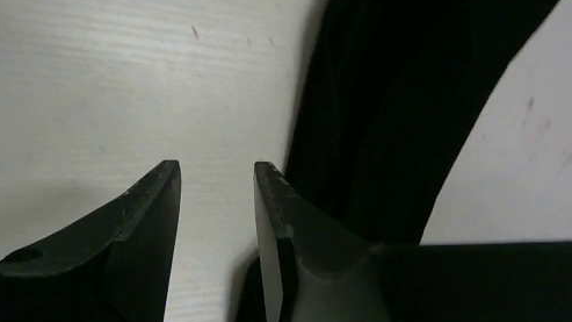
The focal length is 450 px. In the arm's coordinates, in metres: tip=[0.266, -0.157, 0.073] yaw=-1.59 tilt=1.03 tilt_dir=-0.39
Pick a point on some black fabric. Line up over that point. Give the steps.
Black fabric: at (424, 45)
Spot straight below the gripper: (145, 163)
Gap right in the picture ≈ 0.179 m
Gap up in the picture ≈ 0.069 m
Picture right, in the arm's axes = (cos(yaw), sin(yaw)) = (cos(-1.59), sin(-1.59)) = (-0.019, -1.000)
Picture up, in the arm's axes = (-sin(yaw), cos(yaw)) = (1.000, -0.019)
Move = gap right × picture right + gap up × picture up = 0.179 × (-0.019, -1.000) + 0.069 × (1.000, -0.019) = (0.066, -0.180) m
Target = tip + move = (0.266, -0.157) + (0.066, -0.180) = (0.332, -0.337) m
Length of the move = √(0.066² + (-0.180)²) = 0.192 m
Lined up to begin with (within 0.02 m)? 0.192 ≥ 0.02, so no
